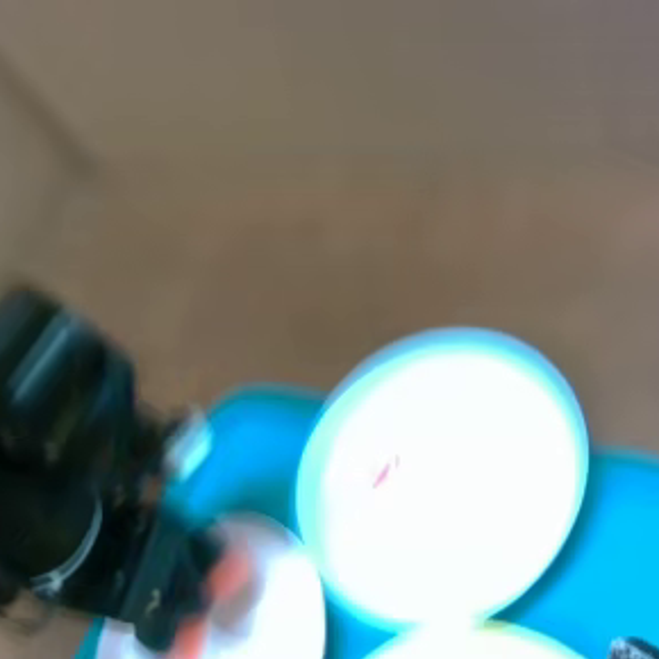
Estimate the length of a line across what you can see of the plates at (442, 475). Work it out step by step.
Physical size: about 18.8 cm
Endpoints: (295, 493), (589, 459)
Apparent size = sqrt((589 - 295)^2 + (493 - 459)^2) = 296 px
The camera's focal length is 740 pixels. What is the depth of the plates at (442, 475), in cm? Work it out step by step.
Depth = focal length * physical size / apparent size = 740 * 18.8 / 296 = 47.0 cm
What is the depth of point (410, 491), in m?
0.473
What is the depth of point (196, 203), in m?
0.821
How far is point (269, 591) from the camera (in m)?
0.492
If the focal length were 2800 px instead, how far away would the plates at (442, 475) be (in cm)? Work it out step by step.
Depth = focal length * physical size / apparent size = 2800 * 18.8 / 296 = 177.8 cm
